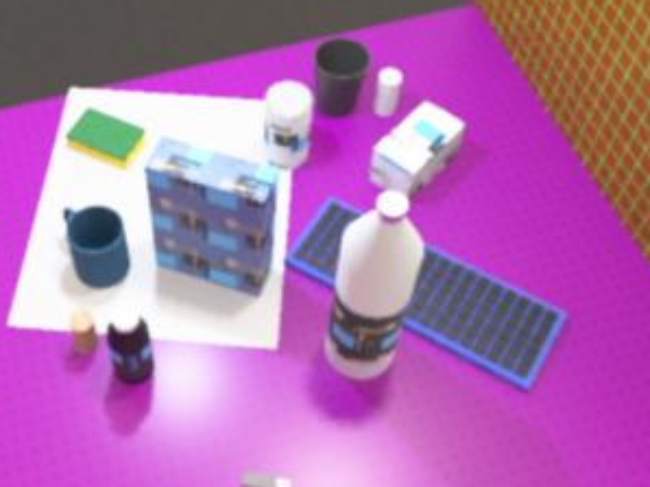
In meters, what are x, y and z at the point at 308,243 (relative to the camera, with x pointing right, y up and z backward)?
(-0.023, 0.000, -1.290)

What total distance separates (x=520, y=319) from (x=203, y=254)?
421 mm

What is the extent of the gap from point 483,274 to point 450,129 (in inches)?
8.54

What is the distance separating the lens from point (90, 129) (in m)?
1.360

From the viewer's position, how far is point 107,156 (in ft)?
4.409

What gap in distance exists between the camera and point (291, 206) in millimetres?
1346

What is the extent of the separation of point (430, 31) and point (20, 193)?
28.36 inches

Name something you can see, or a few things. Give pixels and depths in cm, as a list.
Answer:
- mug (97, 234): 126.1 cm
- can (286, 125): 129.9 cm
- box (415, 151): 132.9 cm
- cup (339, 62): 143.9 cm

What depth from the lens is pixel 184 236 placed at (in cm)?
119.0

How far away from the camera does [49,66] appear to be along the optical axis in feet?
8.207

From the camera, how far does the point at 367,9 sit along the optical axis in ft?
8.908

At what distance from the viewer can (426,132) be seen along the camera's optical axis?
4.434 ft

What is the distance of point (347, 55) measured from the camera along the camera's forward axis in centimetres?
142.8

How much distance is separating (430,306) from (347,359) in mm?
151

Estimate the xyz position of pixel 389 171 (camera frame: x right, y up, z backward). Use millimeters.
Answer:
(90, 102, -1340)
